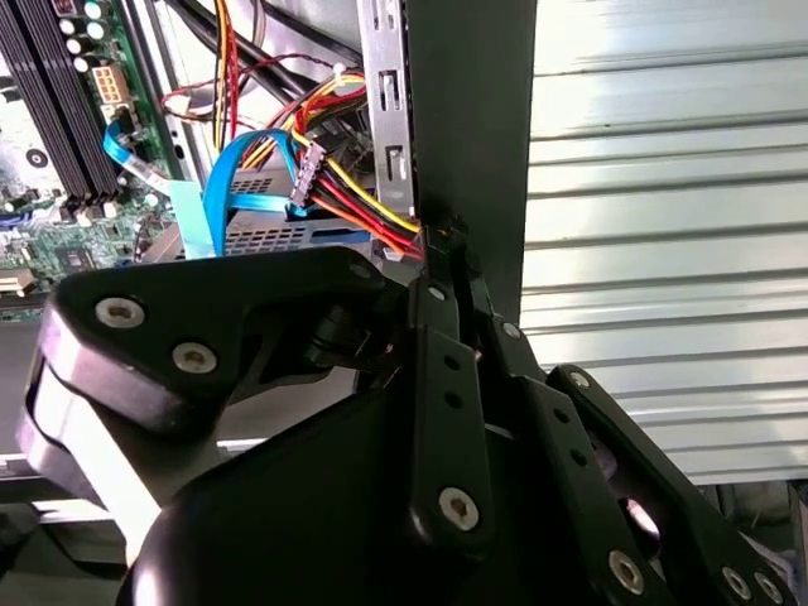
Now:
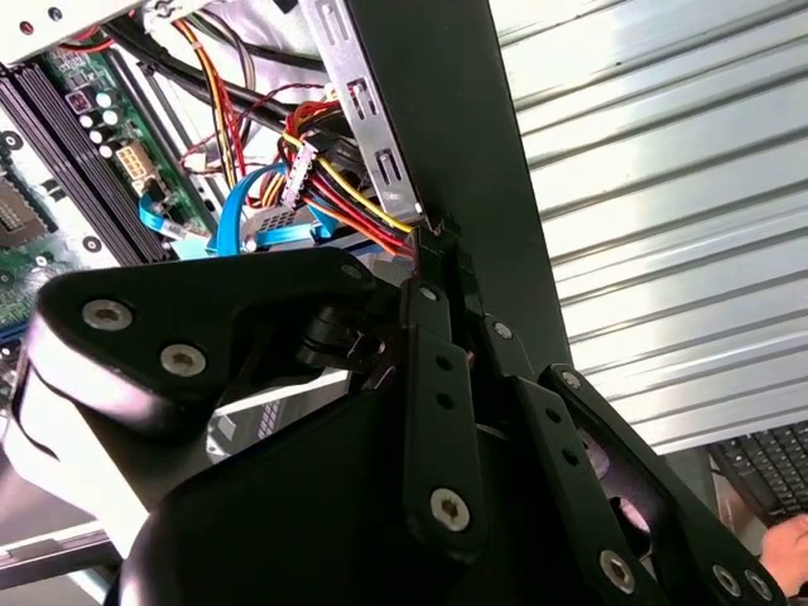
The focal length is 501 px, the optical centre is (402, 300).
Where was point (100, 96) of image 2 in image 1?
[89, 5]
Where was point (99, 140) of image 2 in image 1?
[76, 51]
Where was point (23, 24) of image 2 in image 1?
out of view
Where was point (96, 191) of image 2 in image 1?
[58, 104]
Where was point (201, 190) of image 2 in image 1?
[174, 133]
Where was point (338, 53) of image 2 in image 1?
[379, 40]
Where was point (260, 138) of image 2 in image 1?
[254, 96]
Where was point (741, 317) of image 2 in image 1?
[653, 381]
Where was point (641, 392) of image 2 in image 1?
hidden
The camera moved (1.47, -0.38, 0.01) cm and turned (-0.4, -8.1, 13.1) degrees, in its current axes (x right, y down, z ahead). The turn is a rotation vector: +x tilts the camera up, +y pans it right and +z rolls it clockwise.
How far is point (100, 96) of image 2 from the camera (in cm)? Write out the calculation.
In image 1: (89, 5)
Lens distortion: small
With the camera's turn undone = (89, 5) rotated by (0.4, 8.1, -13.1) degrees = (126, 89)
Disparity in x = 126 - 100 = 26 px
Pixels from centre = 126 - 402 = -276 px
Depth = (focal length * move right - pixels from centre * move ahead) / disparity = (501 * 1.47 - (-276) * 0.01) / 26 = (736.47 - (-2.76)) / 26 = 739.23 / 26 = 28.4 cm
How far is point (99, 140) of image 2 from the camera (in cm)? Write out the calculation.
In image 1: (76, 51)
Lens distortion: small
With the camera's turn undone = (76, 51) rotated by (0.4, 8.1, -13.1) degrees = (125, 134)
Disparity in x = 125 - 99 = 26 px
Pixels from centre = 125 - 402 = -277 px
Depth = (focal length * move right - pixels from centre * move ahead) / disparity = (501 * 1.47 - (-277) * 0.01) / 26 = (736.47 - (-2.77)) / 26 = 739.24 / 26 = 28.4 cm
